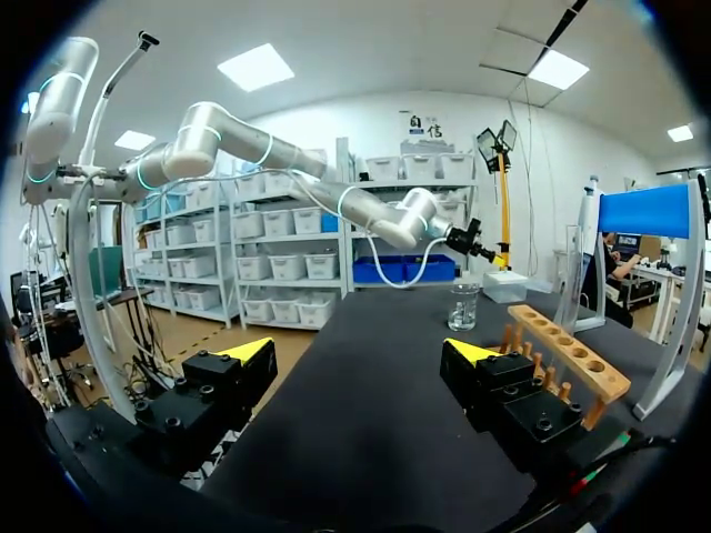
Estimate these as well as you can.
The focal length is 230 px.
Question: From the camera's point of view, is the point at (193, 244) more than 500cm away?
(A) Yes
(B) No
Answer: (B) No

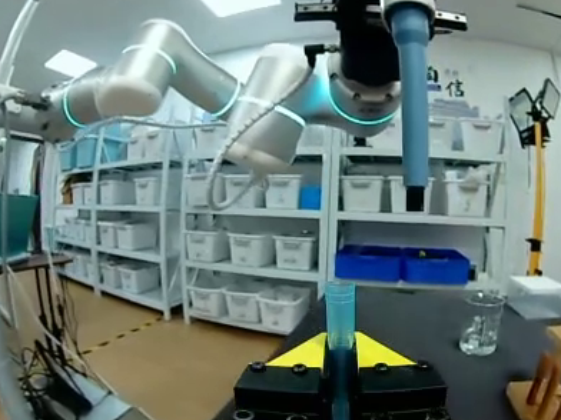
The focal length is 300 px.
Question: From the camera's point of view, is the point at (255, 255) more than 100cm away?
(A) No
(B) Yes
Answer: (B) Yes

